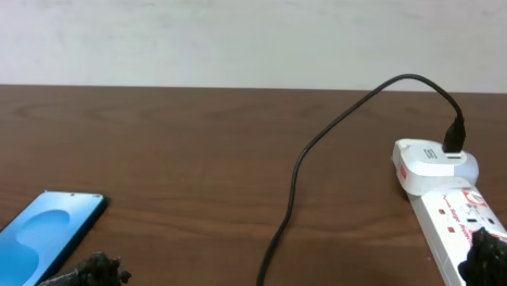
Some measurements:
If the wrist rolled 180 degrees so the camera is upside down, would the phone at (23, 257) show up to the right or left of the white adapter at (438, 173)? Answer: right
Measuring in pixels up from the bottom edge of the photo, is the phone at (23, 257) at a greater height than the white adapter at (438, 173)? Answer: no
